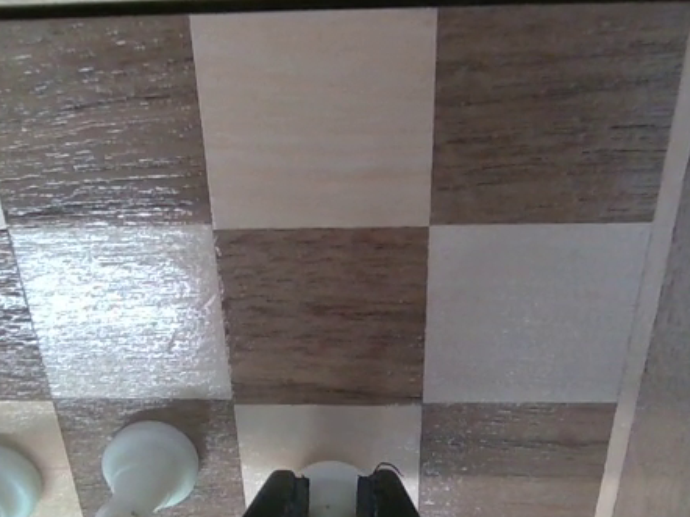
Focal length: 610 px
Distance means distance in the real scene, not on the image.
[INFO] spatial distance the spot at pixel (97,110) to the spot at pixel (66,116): 0.5cm
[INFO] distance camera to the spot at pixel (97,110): 8.2cm
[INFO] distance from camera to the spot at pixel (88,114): 8.2cm
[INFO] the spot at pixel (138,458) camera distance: 9.5cm
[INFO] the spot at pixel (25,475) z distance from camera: 10.2cm
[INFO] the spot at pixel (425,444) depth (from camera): 10.0cm
